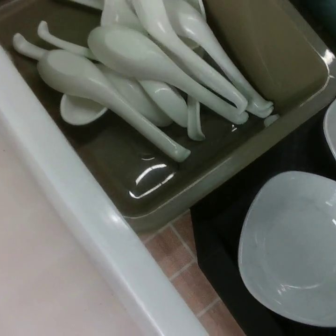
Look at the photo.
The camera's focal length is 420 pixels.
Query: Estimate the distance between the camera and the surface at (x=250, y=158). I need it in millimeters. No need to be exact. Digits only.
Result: 304
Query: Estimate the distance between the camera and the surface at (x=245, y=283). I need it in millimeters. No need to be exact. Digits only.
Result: 338
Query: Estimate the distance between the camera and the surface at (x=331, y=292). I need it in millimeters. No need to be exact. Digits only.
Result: 354
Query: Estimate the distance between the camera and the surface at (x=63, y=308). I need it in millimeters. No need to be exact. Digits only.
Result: 344
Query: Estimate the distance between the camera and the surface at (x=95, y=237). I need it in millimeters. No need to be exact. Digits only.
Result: 220
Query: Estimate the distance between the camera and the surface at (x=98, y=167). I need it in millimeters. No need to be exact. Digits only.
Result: 386
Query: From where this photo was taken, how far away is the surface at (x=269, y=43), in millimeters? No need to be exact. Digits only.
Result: 372
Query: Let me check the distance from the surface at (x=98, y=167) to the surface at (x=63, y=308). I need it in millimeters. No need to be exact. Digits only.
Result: 121
